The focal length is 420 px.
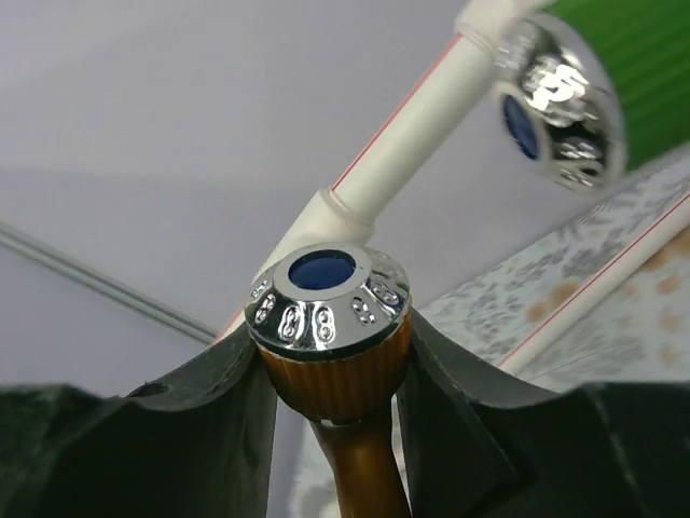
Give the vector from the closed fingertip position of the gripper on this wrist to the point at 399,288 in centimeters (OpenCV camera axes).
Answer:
(1.6, -1.0, -4.2)

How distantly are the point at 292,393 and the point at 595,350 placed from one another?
1.552ft

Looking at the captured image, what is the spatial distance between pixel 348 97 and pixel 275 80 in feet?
0.301

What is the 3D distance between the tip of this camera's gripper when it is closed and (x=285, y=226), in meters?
0.544

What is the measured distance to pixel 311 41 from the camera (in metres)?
0.474

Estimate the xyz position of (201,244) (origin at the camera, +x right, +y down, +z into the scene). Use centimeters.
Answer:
(-24.9, -2.8, 74.0)

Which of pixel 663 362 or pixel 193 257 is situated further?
pixel 193 257

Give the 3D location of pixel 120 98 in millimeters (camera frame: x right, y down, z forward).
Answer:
(-297, -215, 558)

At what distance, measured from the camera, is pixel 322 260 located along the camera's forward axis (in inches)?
4.67

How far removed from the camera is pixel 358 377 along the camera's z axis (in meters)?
0.098

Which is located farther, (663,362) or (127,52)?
(127,52)

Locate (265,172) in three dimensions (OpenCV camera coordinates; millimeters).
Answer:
(-112, -128, 612)

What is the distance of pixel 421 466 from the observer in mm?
103

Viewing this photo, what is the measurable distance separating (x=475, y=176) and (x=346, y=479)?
0.522 m

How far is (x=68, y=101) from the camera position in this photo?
1.874 ft

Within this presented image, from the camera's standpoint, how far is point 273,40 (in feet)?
1.570

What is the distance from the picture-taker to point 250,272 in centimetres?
77.4

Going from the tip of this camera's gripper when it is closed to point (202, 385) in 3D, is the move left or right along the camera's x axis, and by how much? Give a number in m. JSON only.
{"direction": "left", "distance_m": 0.024}

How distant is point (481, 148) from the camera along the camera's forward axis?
541mm

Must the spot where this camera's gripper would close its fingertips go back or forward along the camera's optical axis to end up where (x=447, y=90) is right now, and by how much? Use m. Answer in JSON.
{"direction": "forward", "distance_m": 0.019}

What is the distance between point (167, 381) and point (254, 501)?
0.138 feet

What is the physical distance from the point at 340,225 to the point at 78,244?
0.771m

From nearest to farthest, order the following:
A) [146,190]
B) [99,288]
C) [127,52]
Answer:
[127,52] < [146,190] < [99,288]

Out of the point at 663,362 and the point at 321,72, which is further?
the point at 321,72

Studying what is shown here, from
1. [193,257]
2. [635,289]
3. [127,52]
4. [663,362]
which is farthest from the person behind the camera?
[193,257]

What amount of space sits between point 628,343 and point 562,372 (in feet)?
0.253

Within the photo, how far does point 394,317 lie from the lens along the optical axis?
9.9 cm
